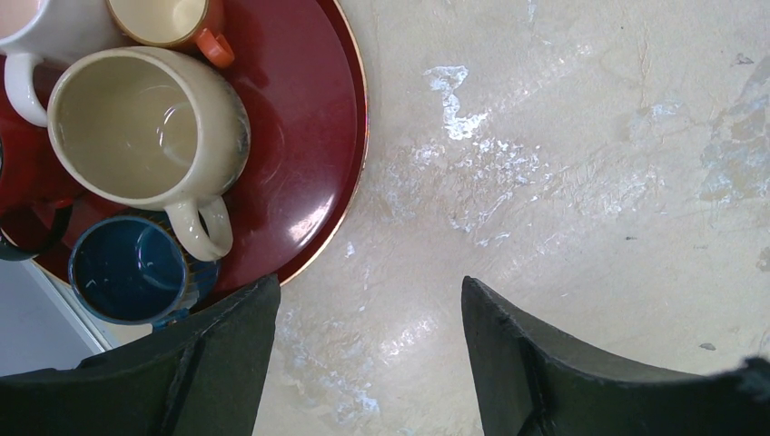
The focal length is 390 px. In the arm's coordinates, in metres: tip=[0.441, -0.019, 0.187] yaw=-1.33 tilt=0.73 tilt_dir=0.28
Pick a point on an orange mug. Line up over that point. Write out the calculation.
Orange mug: pixel (177, 24)
Spot straight below the gripper: (386, 226)
Offset right in the picture ~ -0.133 m
Offset up in the picture ~ 0.137 m
Picture right, in the arm's axes = (cos(yaw), sin(yaw)) = (cos(-1.33), sin(-1.33)) = (0.238, -0.971)
Picture up, in the arm's axes = (-sin(yaw), cos(yaw)) = (0.971, 0.238)
Move = offset right * picture right + offset up * picture up = -0.133 * (0.238, -0.971) + 0.137 * (0.971, 0.238) = (0.101, 0.162) m
Goal = tip + move = (0.441, -0.019) + (0.101, 0.162) = (0.542, 0.143) m
Distance to move = sqrt(0.101**2 + 0.162**2) = 0.191 m
Lined up already (within 0.02 m)? 0.191 >= 0.02, so no
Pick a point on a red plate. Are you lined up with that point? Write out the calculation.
Red plate: pixel (295, 73)
Spot straight below the gripper: (386, 226)
Offset right in the picture ~ -0.069 m
Offset up in the picture ~ 0.118 m
Picture right, in the arm's axes = (cos(yaw), sin(yaw)) = (cos(-1.33), sin(-1.33)) = (0.238, -0.971)
Picture up, in the arm's axes = (-sin(yaw), cos(yaw)) = (0.971, 0.238)
Move = offset right * picture right + offset up * picture up = -0.069 * (0.238, -0.971) + 0.118 * (0.971, 0.238) = (0.098, 0.095) m
Goal = tip + move = (0.441, -0.019) + (0.098, 0.095) = (0.539, 0.076) m
Distance to move = sqrt(0.098**2 + 0.095**2) = 0.136 m
Lined up (within 0.02 m)? 0.136 >= 0.02, so no
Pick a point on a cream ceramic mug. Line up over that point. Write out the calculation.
Cream ceramic mug: pixel (151, 135)
Spot straight below the gripper: (386, 226)
Offset right in the picture ~ -0.174 m
Offset up in the picture ~ 0.070 m
Picture right, in the arm's axes = (cos(yaw), sin(yaw)) = (cos(-1.33), sin(-1.33)) = (0.238, -0.971)
Picture up, in the arm's axes = (-sin(yaw), cos(yaw)) = (0.971, 0.238)
Move = offset right * picture right + offset up * picture up = -0.174 * (0.238, -0.971) + 0.070 * (0.971, 0.238) = (0.027, 0.186) m
Goal = tip + move = (0.441, -0.019) + (0.027, 0.186) = (0.468, 0.167) m
Distance to move = sqrt(0.027**2 + 0.186**2) = 0.188 m
Lined up already (within 0.02 m)? 0.188 >= 0.02, so no
